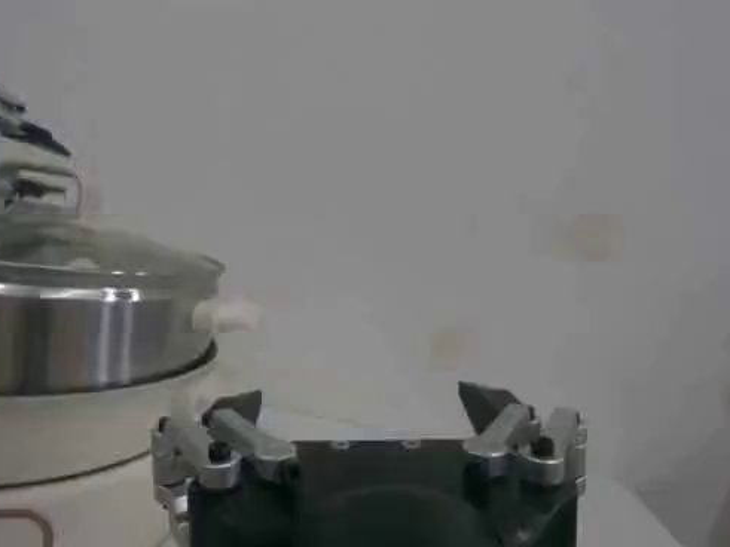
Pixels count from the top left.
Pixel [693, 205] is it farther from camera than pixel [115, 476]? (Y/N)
Y
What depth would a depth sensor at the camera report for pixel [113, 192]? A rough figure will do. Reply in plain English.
Pixel [113, 192] sits about 28 inches away.
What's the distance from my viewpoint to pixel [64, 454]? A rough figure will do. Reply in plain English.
Roughly 11 inches from the viewpoint.
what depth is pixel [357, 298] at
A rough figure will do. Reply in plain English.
The camera is 27 inches from pixel [357, 298].
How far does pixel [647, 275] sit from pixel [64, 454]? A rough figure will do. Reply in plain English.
I'd say 26 inches.
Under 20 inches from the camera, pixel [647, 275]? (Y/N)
N
